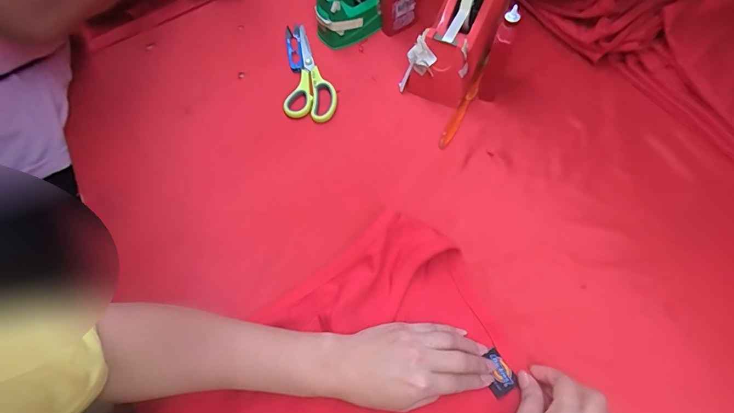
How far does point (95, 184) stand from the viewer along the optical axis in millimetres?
497

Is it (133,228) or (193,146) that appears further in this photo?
(193,146)

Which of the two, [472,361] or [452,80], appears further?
[452,80]

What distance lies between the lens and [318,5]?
54.4 cm

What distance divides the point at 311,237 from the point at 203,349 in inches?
6.81

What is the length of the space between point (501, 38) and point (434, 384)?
378 mm

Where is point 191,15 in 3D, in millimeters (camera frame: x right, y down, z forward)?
(-285, -312, 627)

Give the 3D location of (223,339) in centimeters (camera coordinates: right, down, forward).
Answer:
(-12.2, 11.3, 32.8)

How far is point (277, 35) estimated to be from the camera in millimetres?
587

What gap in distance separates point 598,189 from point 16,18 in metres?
0.652

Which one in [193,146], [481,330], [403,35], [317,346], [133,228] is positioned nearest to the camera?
[317,346]

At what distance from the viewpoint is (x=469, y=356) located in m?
0.359

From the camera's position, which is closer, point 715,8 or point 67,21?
point 67,21

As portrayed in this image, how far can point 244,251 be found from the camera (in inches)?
17.90

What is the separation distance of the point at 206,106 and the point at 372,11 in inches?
10.94

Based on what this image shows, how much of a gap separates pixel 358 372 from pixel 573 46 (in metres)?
0.521

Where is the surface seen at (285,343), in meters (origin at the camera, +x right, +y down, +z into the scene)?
(-0.072, 0.121, 0.341)

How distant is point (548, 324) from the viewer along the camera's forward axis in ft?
1.300

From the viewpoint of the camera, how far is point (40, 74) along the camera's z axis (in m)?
0.514

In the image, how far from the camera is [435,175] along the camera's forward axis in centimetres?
47.3

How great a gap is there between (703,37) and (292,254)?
565mm

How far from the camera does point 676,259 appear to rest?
16.37 inches

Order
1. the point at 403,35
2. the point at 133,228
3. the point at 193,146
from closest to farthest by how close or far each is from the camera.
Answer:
the point at 133,228 → the point at 193,146 → the point at 403,35
